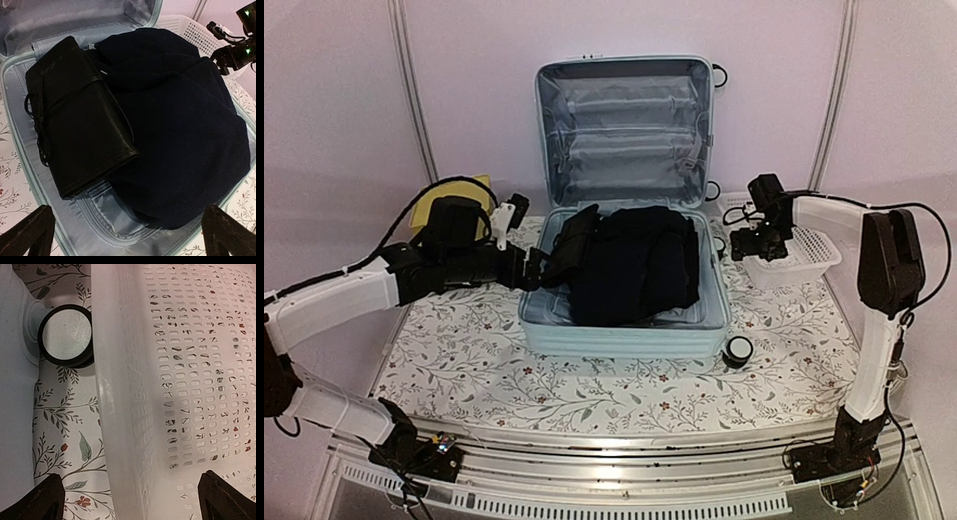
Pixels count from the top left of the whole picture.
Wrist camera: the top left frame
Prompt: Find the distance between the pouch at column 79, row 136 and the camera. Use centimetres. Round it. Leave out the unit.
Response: 20

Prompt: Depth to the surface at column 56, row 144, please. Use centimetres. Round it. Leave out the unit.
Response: 21

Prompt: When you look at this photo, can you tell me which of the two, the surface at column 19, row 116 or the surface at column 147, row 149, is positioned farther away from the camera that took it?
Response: surface at column 19, row 116

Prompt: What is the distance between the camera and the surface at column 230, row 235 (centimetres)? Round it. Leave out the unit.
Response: 6

